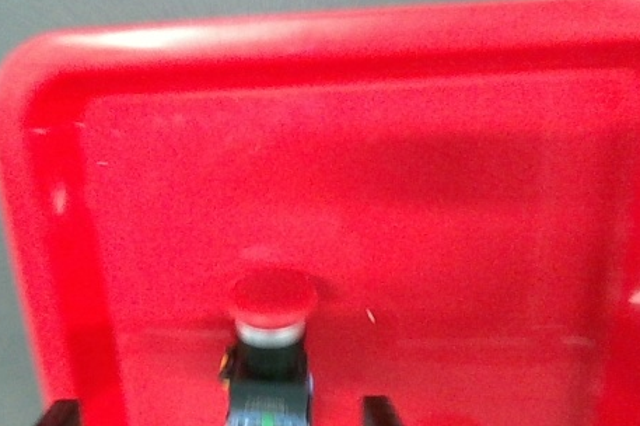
required jaw opening for the red button: 0.037 metres.
